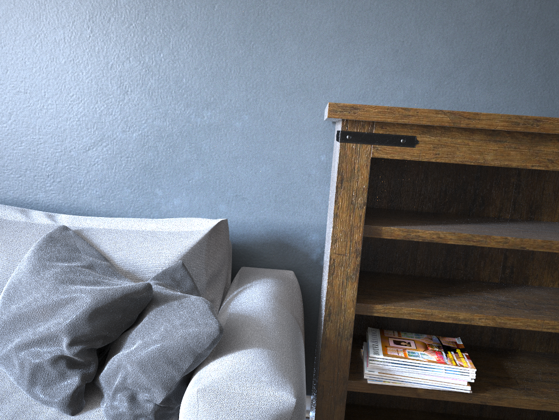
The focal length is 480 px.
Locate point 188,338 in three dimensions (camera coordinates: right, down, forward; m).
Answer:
(-0.20, 0.27, 1.07)

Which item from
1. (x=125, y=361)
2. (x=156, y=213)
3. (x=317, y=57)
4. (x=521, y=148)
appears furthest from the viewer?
(x=156, y=213)

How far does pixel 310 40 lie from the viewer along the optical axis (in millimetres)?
1657

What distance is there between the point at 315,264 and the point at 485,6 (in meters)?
1.05

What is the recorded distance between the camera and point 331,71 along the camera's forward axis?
167 centimetres

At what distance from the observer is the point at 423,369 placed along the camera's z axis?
1.42m

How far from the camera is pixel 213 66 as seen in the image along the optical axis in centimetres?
170

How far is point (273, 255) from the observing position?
5.91 ft

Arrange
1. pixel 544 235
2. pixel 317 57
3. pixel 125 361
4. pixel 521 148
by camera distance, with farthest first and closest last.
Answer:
pixel 317 57
pixel 544 235
pixel 521 148
pixel 125 361

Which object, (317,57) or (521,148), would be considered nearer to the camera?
(521,148)

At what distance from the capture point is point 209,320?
1087 mm

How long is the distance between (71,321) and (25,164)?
0.94 meters

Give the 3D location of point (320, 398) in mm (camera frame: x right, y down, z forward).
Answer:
(120, 534, 1430)

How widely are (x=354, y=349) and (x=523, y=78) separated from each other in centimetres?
108

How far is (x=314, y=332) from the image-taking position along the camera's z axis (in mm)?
1844

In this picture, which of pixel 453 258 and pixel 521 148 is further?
pixel 453 258

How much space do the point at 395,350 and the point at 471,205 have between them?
1.88 feet

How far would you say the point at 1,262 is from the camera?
145cm

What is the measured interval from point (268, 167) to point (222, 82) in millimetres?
338

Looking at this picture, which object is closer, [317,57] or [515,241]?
[515,241]

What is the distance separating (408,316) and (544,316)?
398 millimetres

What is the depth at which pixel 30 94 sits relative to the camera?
1761 mm

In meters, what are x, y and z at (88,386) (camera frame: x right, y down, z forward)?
(-0.49, 0.43, 1.23)
